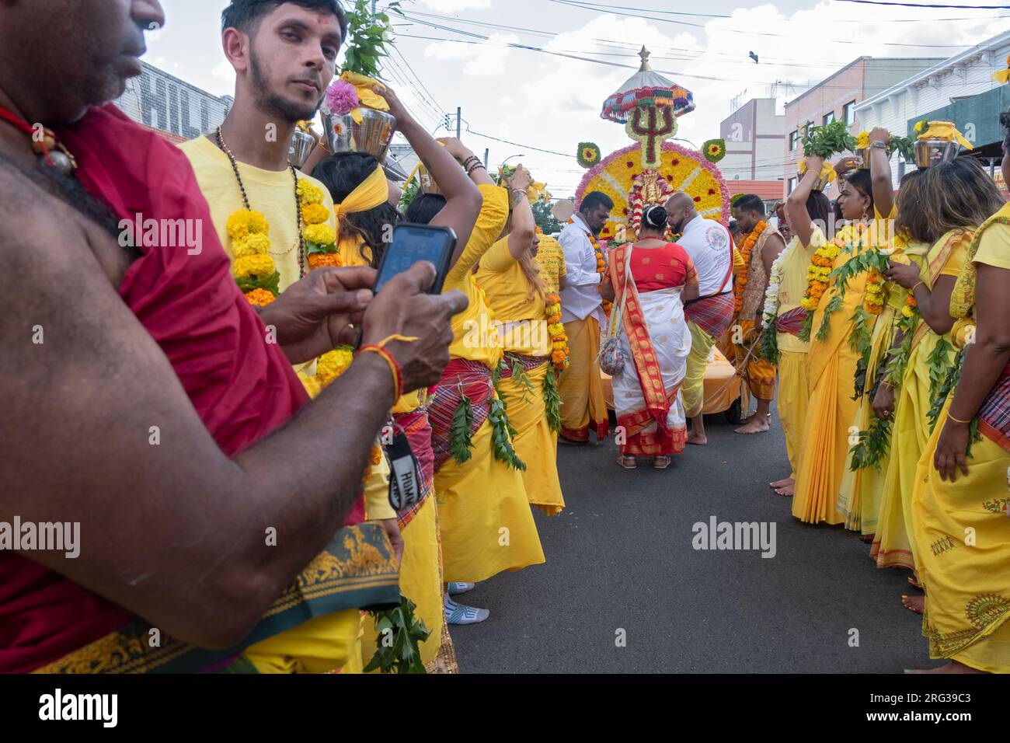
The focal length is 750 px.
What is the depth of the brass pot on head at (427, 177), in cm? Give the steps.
Edge pixels: (420, 161), (437, 194)
True size ≈ 18.7 cm
Size in pixels = √((437 − 420)² + (194 − 161)²) = 37 px
Depth = focal length × true size / size in pixels = 750 × 18.7 / 37 = 379.1 cm
